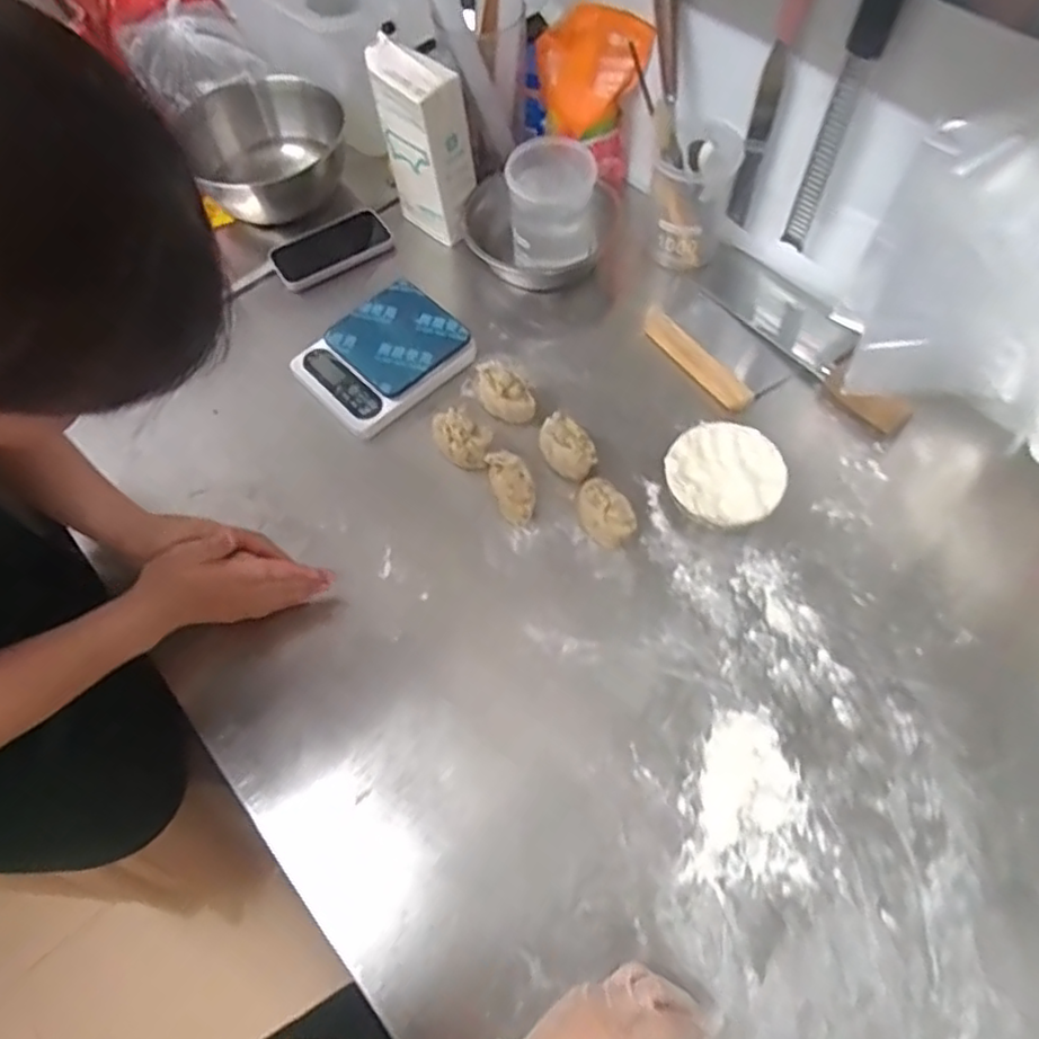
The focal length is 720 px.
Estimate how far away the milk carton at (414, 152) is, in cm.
85.0
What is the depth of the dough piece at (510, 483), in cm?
72.0
